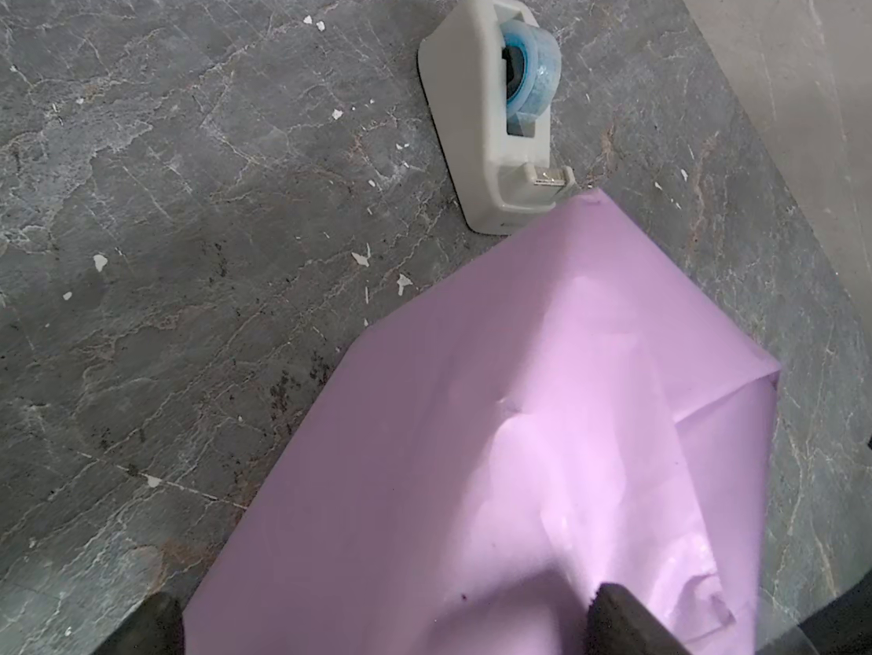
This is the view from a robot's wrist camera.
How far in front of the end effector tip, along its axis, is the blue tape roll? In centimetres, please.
23.9
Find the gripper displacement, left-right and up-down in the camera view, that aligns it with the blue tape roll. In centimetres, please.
right by 7.8 / up by 8.8
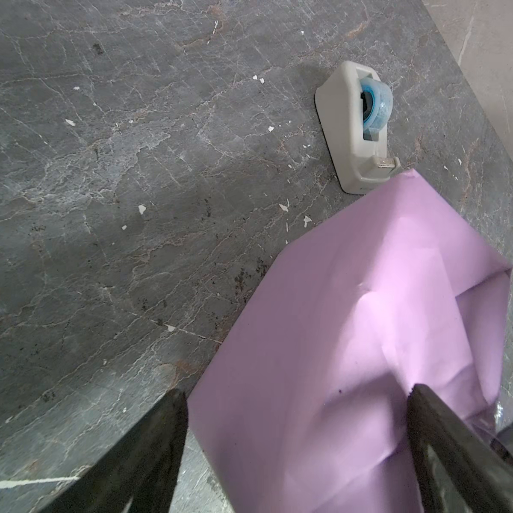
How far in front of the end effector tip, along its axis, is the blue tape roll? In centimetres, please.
24.2
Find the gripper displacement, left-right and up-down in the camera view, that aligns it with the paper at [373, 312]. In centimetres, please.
right by 2.6 / up by 2.7
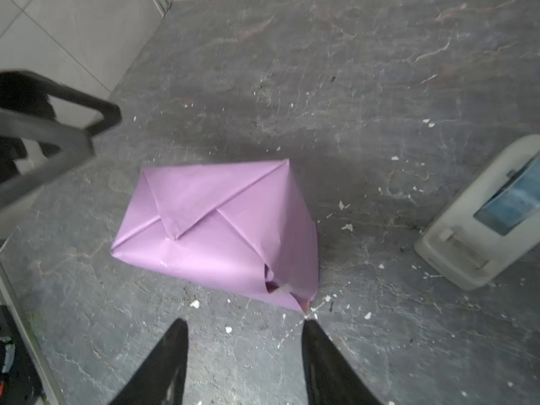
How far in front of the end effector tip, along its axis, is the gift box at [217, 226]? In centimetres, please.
6.7
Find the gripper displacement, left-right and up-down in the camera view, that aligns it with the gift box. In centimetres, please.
left by 1.7 / up by 0.1
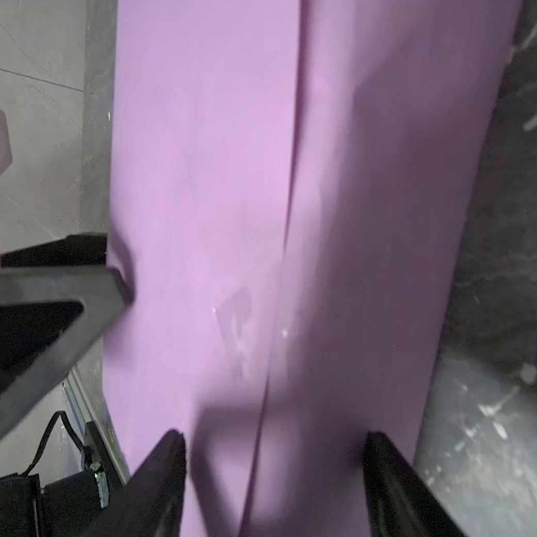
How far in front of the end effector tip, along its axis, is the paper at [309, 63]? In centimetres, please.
1.1
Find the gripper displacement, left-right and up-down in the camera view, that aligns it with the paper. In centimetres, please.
right by 0.7 / up by 8.7
